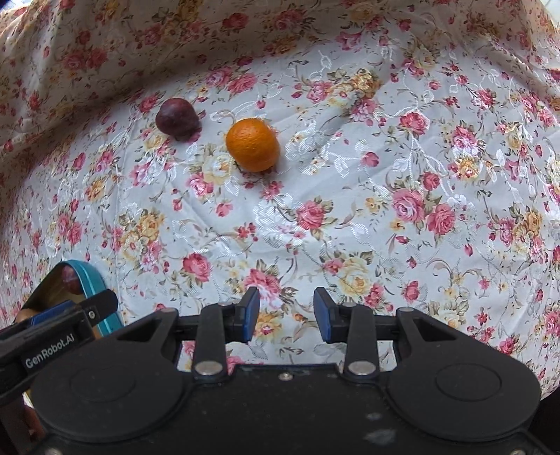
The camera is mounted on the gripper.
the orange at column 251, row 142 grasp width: 1.3 inches.
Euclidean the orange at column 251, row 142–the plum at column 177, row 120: 3.3 inches.
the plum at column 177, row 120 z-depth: 8.0 inches.
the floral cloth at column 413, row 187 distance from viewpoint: 7.8 inches.
